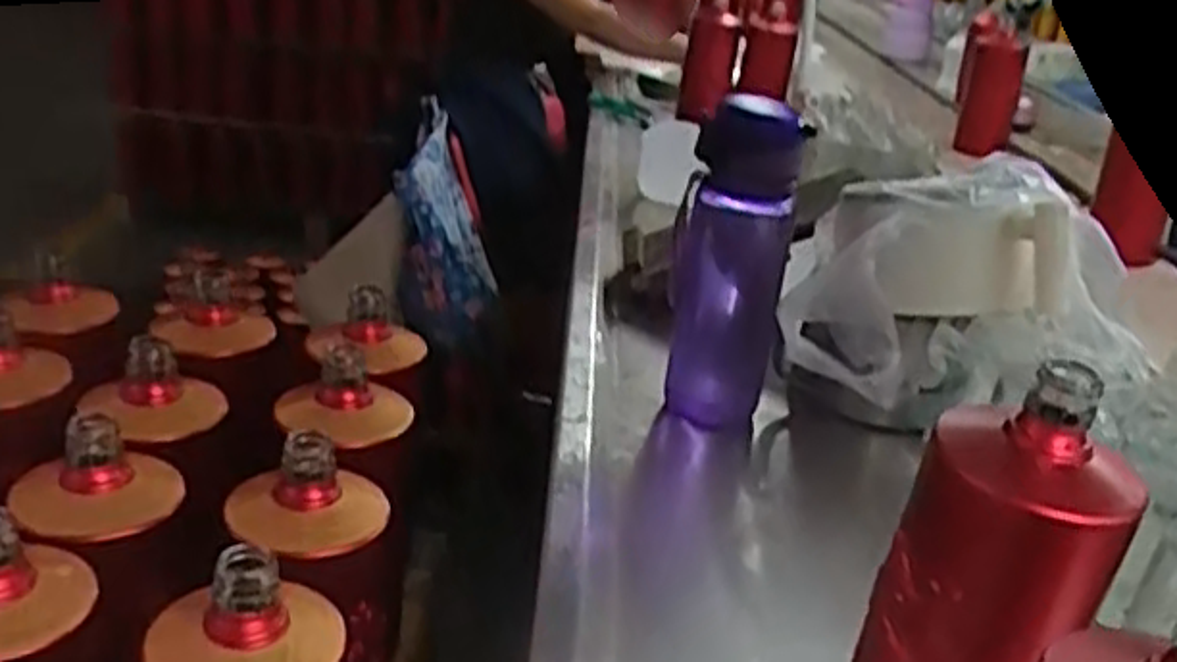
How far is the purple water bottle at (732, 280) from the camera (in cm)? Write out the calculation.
Edge pixels: (756, 94), (702, 428)
Actual span ~ 24.1 cm
Span in pixels = sqrt((756 - 702)**2 + (428 - 94)**2) = 338 px
Focal length ~ 1120 px
Depth = focal length * actual span / span in pixels = 1120 * 24.1 / 338 = 79.9 cm
